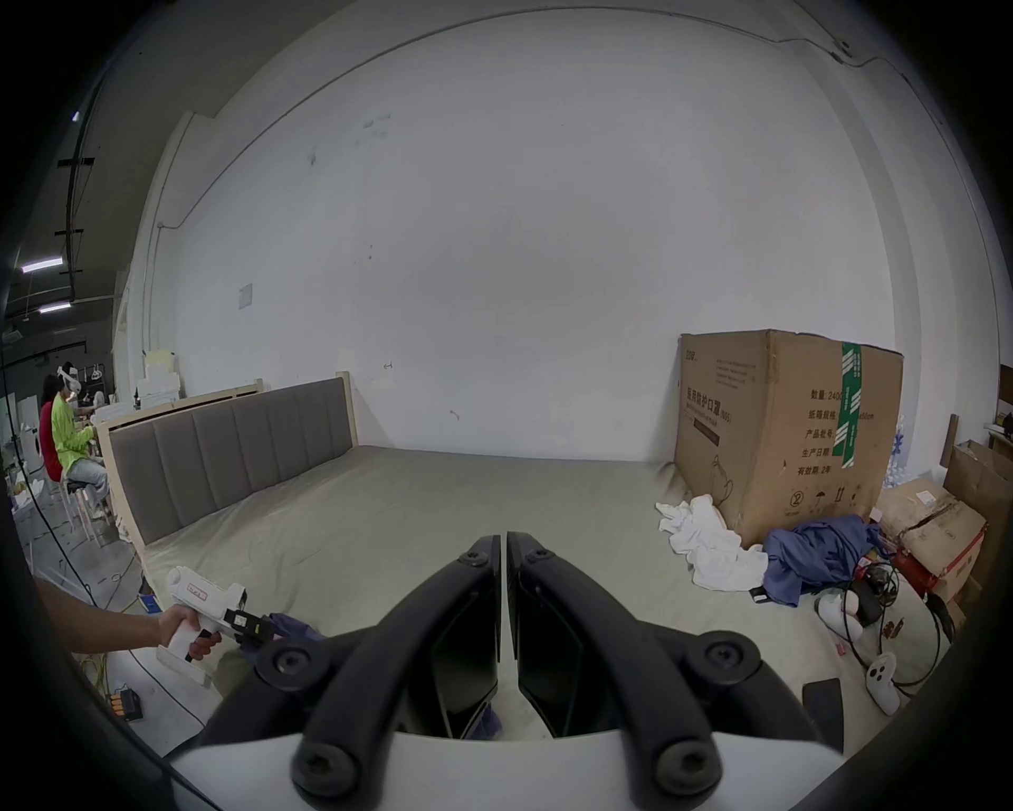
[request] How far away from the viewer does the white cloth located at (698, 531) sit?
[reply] 21.8 inches
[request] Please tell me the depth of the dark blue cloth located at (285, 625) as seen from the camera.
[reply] 13.3 inches
